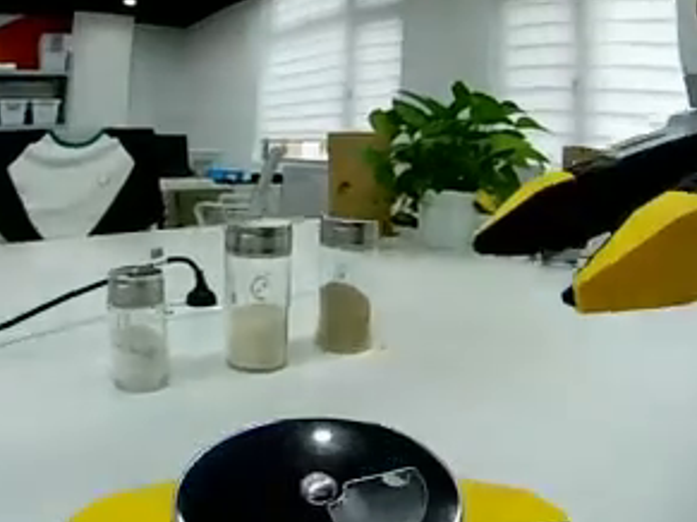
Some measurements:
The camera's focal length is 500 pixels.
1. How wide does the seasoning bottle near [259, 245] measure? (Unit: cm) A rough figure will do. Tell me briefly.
It measures about 5 centimetres.
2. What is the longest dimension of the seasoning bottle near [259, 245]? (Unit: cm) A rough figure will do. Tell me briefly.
Probably 12 centimetres.
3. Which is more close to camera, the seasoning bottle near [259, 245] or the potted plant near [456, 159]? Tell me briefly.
That's the seasoning bottle.
